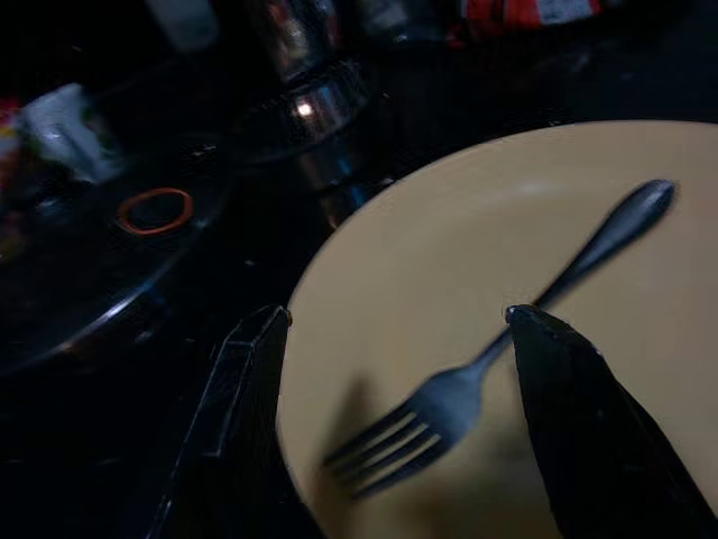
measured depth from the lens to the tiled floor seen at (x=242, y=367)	Tiled floor not visible.
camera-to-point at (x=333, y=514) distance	13.6 centimeters.
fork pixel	(x=451, y=401)
